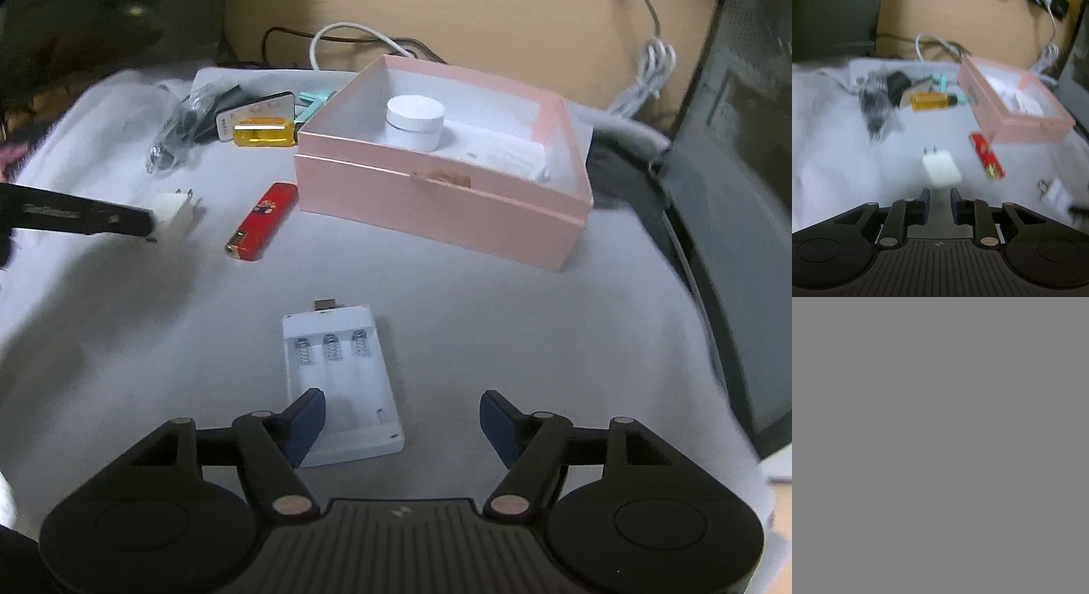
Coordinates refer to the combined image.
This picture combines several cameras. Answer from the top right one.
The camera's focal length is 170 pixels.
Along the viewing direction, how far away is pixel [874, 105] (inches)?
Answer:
8.3 inches
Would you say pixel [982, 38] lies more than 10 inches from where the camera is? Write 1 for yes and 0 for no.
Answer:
1
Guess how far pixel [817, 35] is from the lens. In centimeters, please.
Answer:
18.9 centimeters
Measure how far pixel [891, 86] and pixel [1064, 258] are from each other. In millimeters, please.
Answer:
278 millimeters
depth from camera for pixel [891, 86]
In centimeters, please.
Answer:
24.8 centimeters
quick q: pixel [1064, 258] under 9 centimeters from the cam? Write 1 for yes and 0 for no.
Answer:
1
